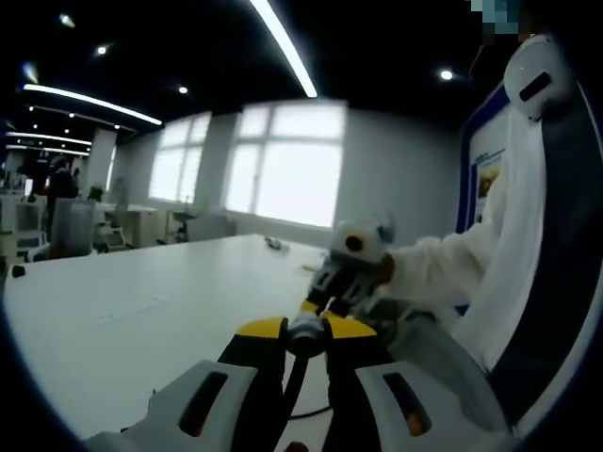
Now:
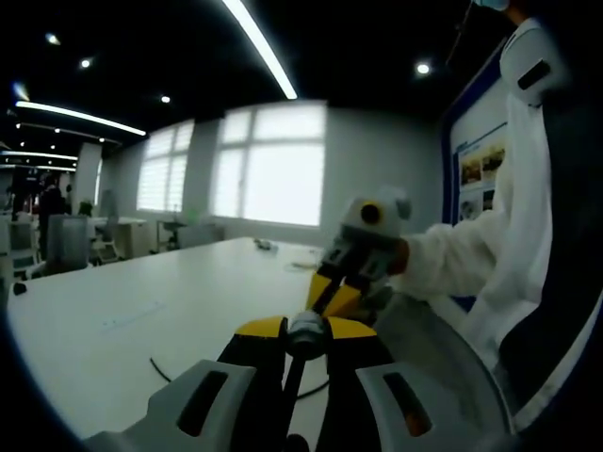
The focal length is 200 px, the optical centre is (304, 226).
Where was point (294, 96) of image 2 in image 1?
[314, 94]
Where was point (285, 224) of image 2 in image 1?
[298, 224]
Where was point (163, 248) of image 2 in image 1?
[171, 238]
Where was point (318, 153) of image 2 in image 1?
[336, 154]
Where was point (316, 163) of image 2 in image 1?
[333, 164]
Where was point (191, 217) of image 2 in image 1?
[203, 209]
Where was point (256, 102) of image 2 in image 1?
[275, 98]
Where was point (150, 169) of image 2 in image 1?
[164, 158]
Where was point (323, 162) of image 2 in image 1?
[340, 163]
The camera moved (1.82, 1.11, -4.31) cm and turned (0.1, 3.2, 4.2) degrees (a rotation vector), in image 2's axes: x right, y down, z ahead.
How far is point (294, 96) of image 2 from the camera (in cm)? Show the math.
Match in image 1: (314, 94)
Lens distortion: too large to triangulate
Estimated depth ≈ 216.9 cm
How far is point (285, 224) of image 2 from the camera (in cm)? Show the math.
Match in image 1: (298, 224)
Lens distortion: small
Without the rotation = (298, 224) rotated by (-0.1, -3.2, -4.2) degrees = (287, 225)
Shift in x = 287 − 285 = 2 px, too small to triangulate
Estimated depth ≈ 258.2 cm
